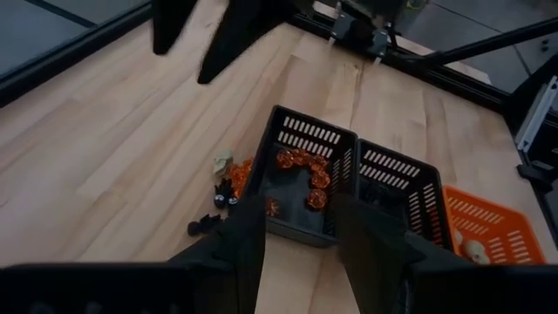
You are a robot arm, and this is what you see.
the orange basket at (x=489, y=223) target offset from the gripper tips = 10.1 inches to the right, 5.7 inches down, 8.4 inches forward.
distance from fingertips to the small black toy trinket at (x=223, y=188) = 8.6 inches.
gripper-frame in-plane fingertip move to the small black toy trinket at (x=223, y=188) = 2.9 inches to the left, 3.3 inches down.
